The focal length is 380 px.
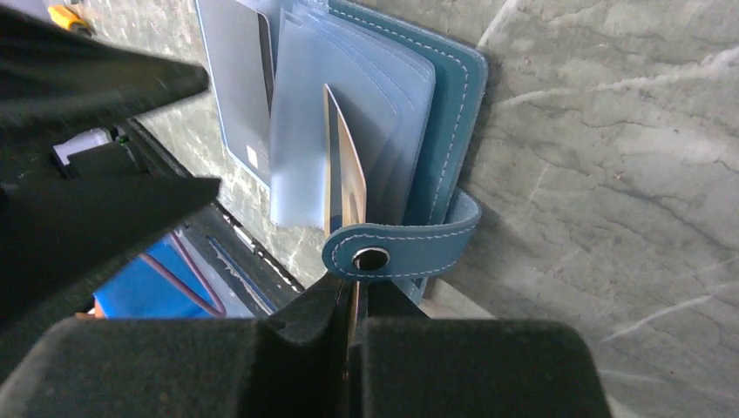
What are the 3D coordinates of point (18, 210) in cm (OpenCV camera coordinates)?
(-13.1, 0.1, 13.7)

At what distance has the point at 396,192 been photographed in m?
0.122

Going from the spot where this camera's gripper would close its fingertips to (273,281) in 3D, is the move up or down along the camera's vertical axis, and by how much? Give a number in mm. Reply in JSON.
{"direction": "down", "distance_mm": 40}

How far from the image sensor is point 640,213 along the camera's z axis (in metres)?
0.084

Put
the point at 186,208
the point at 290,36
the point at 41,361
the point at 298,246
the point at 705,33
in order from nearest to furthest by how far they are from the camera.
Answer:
the point at 41,361
the point at 705,33
the point at 290,36
the point at 186,208
the point at 298,246

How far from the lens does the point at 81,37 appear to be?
114 mm

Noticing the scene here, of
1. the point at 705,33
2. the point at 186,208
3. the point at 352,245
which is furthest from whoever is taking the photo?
the point at 186,208

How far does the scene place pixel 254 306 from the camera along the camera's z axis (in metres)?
0.358

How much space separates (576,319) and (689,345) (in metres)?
0.026

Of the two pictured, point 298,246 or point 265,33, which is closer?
point 265,33

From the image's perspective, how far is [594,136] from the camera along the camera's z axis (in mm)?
84

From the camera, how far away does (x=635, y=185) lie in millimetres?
82

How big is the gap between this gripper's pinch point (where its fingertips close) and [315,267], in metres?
0.087

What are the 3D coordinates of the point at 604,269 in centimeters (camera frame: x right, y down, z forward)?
(5.8, 1.6, 9.6)

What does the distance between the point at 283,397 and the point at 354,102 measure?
9.7cm

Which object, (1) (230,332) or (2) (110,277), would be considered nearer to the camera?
(1) (230,332)

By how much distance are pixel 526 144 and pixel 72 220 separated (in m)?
0.157

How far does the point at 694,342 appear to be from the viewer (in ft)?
0.287

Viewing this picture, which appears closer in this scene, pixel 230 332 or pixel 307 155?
pixel 230 332

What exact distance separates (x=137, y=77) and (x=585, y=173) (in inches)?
4.93

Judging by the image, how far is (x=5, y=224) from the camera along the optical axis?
132 millimetres

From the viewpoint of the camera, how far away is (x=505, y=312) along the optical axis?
0.419ft

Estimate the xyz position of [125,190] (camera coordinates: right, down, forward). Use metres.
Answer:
(-0.101, -0.007, 0.152)

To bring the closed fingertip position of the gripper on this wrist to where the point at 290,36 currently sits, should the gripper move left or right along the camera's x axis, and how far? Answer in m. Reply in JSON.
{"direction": "left", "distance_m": 0.023}

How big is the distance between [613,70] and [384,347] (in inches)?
2.98

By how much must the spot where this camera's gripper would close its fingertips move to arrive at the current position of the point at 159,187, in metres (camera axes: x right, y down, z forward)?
(-0.084, -0.027, 0.006)
